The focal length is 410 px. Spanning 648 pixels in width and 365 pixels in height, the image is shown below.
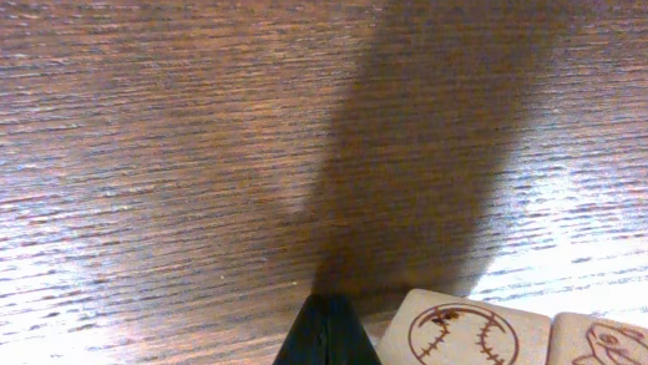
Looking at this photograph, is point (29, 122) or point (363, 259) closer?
point (29, 122)

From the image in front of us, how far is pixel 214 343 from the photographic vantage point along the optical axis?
0.319ft

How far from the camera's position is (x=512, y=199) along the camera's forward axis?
0.096 m

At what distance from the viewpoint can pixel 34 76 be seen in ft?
0.235

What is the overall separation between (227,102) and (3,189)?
0.150 ft

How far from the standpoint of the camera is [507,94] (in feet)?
0.285

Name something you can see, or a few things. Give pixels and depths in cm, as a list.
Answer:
- baseball-print block [462, 340]: 8.1 cm

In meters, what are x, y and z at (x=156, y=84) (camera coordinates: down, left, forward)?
(-0.018, 0.031, 0.075)

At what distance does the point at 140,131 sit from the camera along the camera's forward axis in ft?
0.255

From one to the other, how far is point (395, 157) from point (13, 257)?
0.081 m

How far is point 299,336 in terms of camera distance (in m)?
0.072

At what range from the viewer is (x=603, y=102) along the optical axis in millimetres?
91

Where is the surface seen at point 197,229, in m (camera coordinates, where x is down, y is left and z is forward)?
(0.010, 0.027, 0.087)

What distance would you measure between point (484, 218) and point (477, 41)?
0.041 meters

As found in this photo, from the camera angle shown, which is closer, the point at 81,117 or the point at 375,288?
the point at 81,117

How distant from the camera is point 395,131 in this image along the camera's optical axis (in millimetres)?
86

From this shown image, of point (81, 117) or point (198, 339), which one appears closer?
point (81, 117)

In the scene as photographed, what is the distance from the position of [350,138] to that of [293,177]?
0.57 inches
